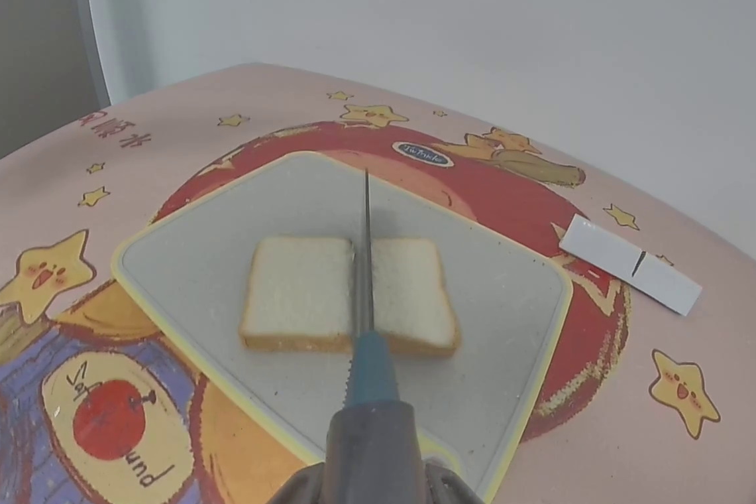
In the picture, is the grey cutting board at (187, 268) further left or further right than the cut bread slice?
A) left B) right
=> A)
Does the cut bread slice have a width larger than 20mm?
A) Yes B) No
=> A)
